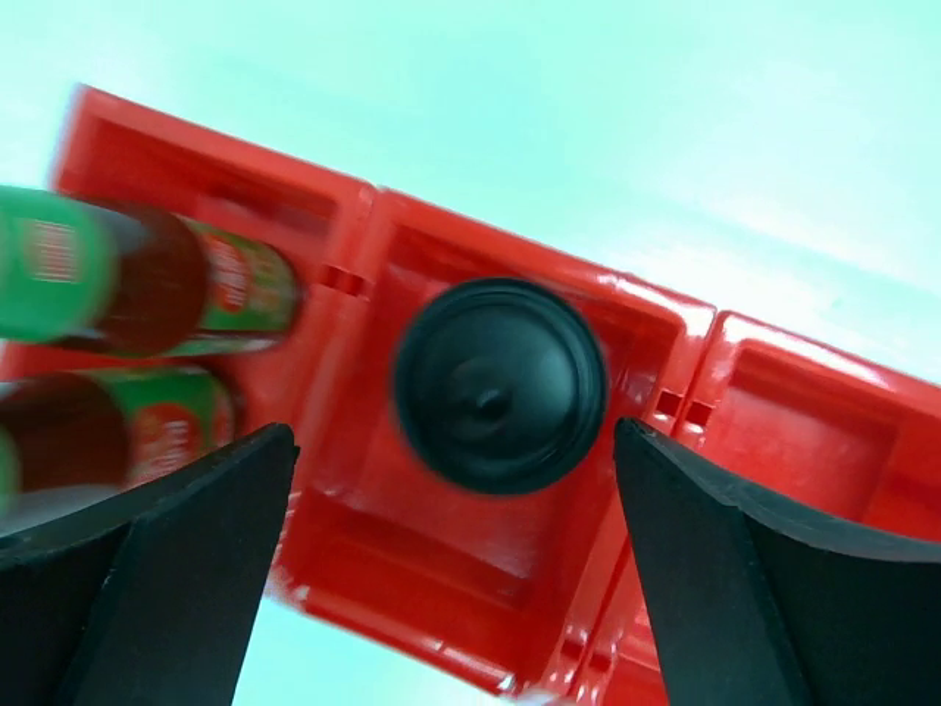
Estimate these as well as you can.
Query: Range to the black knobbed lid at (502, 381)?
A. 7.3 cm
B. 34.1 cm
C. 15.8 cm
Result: C
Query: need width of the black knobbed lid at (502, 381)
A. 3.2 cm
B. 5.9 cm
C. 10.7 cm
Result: B
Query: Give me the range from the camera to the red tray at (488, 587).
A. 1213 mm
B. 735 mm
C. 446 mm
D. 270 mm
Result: D
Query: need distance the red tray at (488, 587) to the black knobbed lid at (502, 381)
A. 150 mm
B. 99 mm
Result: A
